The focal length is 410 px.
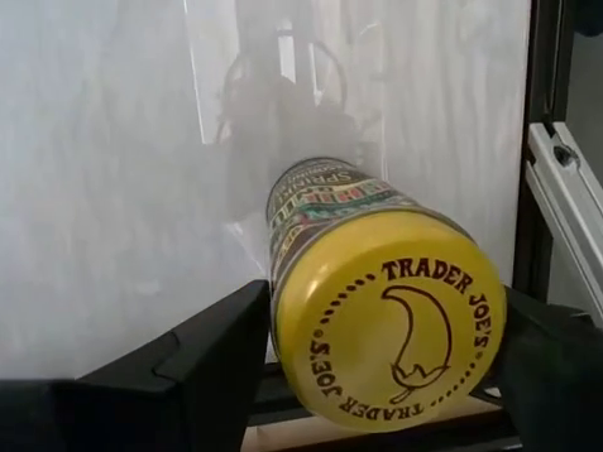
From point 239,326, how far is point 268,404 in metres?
0.130

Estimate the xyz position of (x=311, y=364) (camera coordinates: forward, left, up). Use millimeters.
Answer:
(77, -2, -26)

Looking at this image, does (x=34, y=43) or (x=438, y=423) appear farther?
(x=438, y=423)

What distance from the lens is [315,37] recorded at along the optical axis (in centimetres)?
16.4

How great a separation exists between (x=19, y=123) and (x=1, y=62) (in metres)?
0.021

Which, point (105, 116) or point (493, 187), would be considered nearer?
point (105, 116)

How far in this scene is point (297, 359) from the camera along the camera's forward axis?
0.252 ft

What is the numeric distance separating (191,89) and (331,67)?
57mm

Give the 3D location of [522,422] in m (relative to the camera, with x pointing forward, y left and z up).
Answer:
(0.081, -0.046, -0.041)

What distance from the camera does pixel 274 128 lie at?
0.567 ft

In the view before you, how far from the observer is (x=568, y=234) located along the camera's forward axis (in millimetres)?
166

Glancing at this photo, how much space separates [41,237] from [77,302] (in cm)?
3.1

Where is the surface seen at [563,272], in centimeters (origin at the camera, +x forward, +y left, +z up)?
(19.6, -13.4, -2.4)

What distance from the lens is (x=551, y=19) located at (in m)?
0.170

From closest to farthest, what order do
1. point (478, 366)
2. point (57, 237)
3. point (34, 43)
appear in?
point (478, 366) → point (34, 43) → point (57, 237)

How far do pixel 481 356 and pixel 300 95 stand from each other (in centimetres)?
12.6

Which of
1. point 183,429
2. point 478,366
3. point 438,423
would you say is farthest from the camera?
point 438,423

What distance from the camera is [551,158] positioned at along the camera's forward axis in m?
0.175

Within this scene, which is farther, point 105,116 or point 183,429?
point 105,116

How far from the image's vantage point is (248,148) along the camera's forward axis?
0.174 meters

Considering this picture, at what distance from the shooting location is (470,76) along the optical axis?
0.571 ft

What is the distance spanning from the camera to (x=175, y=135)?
0.170 m

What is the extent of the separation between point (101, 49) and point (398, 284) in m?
0.147
